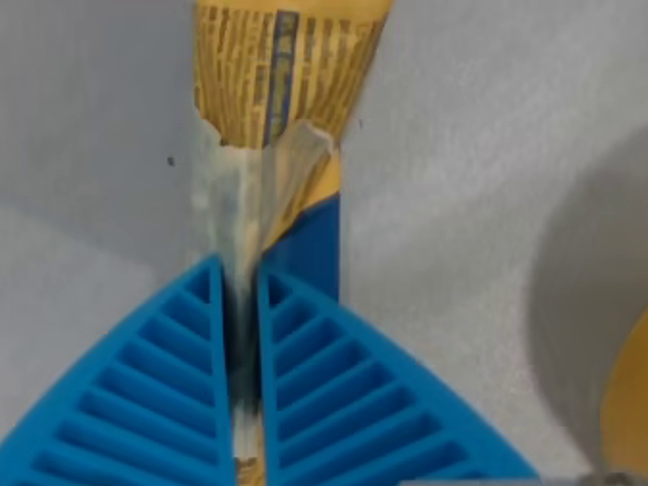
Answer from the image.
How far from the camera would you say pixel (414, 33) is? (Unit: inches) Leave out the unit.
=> 8.3
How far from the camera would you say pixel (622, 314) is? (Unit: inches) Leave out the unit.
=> 9.2
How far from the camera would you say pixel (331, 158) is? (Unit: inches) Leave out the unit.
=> 6.9
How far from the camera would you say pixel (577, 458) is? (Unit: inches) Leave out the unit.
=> 9.7
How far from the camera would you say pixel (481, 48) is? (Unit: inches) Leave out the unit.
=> 8.4
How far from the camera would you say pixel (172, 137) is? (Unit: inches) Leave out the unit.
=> 8.5
